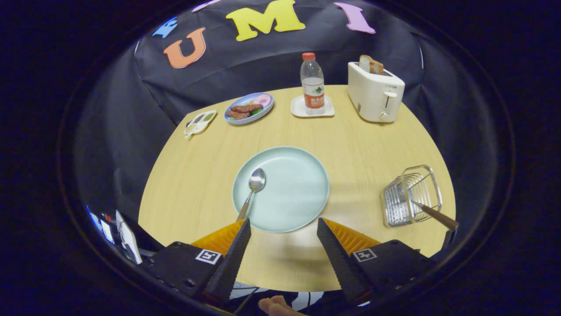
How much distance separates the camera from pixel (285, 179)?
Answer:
31.6 cm
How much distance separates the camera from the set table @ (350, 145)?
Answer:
34.0 cm
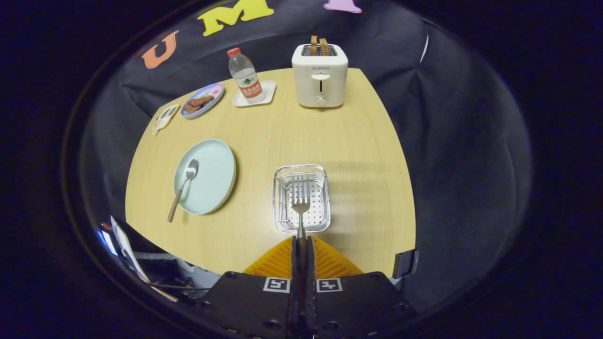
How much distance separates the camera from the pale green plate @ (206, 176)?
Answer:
32.5 cm
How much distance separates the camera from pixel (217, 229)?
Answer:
27.6 cm
